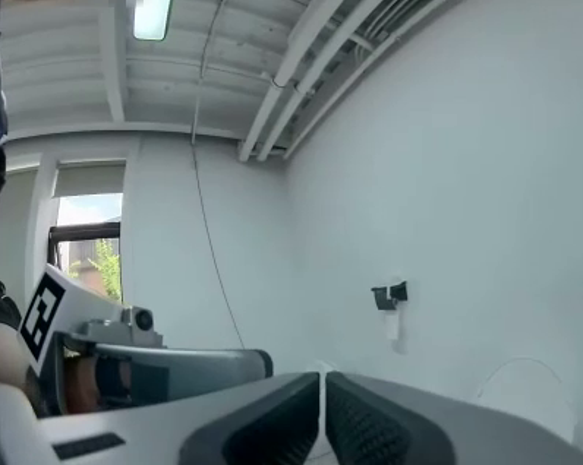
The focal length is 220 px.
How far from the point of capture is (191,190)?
1940mm

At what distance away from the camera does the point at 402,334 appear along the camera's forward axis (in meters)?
1.067

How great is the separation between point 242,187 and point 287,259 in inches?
32.36

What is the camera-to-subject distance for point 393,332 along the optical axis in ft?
3.498

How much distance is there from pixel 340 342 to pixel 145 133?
2.588 m

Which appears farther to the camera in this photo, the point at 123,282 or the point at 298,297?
the point at 298,297

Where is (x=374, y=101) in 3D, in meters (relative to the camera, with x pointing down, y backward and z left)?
(-0.887, -1.318, -0.522)

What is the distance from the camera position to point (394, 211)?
1172 millimetres

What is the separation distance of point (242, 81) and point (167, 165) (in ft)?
3.241

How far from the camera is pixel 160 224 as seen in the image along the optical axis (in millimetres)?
1742

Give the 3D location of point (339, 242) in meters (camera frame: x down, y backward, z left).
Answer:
(0.067, -1.592, -0.349)

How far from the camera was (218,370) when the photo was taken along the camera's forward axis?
0.105 meters

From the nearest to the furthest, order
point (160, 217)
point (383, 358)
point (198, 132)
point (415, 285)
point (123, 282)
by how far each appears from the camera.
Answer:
point (415, 285), point (383, 358), point (123, 282), point (160, 217), point (198, 132)

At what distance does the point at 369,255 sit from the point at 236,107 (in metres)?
1.816

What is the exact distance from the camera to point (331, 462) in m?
0.929

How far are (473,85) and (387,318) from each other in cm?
130.3

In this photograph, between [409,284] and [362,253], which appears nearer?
[409,284]

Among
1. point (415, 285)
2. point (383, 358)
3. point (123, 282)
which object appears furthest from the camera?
point (123, 282)

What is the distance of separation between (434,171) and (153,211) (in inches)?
79.90

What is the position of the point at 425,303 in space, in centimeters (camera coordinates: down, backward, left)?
(35.4, -96.3, -68.5)

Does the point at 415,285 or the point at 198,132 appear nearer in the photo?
the point at 415,285

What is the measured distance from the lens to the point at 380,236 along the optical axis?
1.261 meters

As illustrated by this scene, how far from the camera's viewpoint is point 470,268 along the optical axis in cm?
77.9
